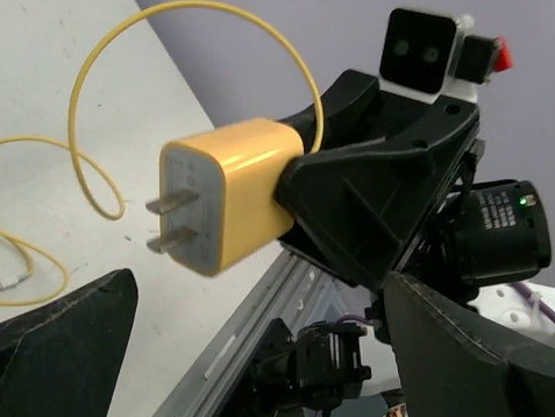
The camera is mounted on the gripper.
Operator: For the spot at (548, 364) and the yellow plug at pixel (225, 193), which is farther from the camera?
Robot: yellow plug at pixel (225, 193)
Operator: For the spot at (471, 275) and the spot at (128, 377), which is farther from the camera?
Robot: spot at (128, 377)
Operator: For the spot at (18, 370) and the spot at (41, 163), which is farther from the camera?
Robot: spot at (41, 163)
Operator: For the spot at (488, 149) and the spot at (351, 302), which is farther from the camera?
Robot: spot at (351, 302)
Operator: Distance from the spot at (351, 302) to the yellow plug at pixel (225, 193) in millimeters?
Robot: 729
